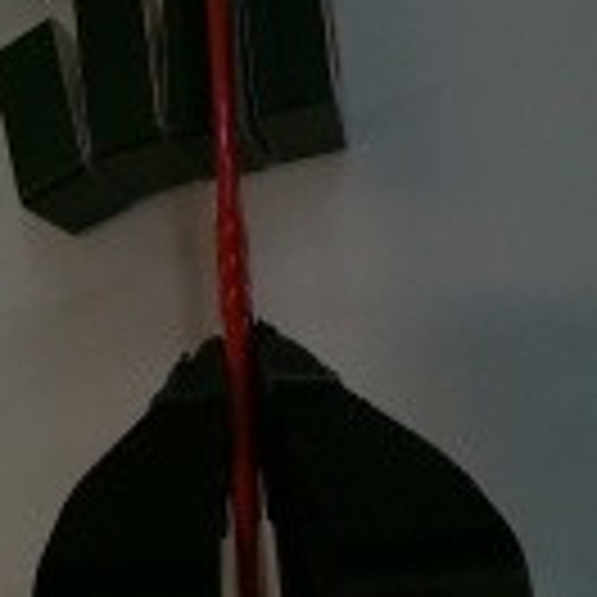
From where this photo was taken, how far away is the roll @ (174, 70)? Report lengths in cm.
18.7

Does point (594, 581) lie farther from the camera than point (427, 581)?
Yes

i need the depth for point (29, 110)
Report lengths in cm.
19.1

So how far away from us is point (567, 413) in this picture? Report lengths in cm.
20.3

